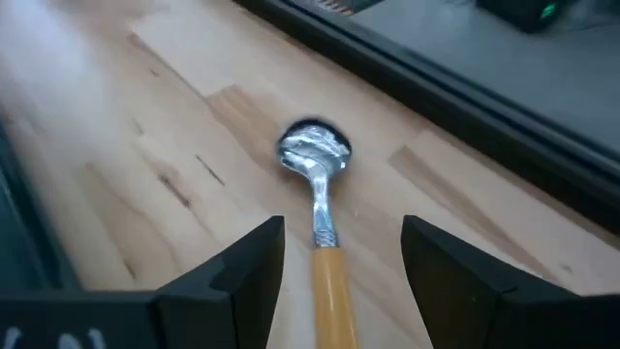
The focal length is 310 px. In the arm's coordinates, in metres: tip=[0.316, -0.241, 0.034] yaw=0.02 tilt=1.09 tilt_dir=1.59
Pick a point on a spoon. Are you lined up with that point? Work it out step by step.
Spoon: pixel (315, 165)
Where the gripper would land if lowered straight down: (336, 282)
Error right in the image: about -0.010 m
Error up in the image: about 0.067 m
Image right, in the arm's axes = (cos(yaw), sin(yaw)) = (cos(0.02), sin(0.02)) = (1.000, 0.020)
Image up, in the arm's axes = (-sin(yaw), cos(yaw)) = (-0.020, 1.000)
Move = error right * image right + error up * image up = -0.010 * (1.000, 0.020) + 0.067 * (-0.020, 1.000) = (-0.011, 0.067) m
Goal = tip + move = (0.316, -0.241) + (-0.011, 0.067) = (0.305, -0.174) m
Length of the move = sqrt((-0.011)^2 + 0.067^2) = 0.068 m
Lined up (within 0.02 m)? 0.068 >= 0.02, so no
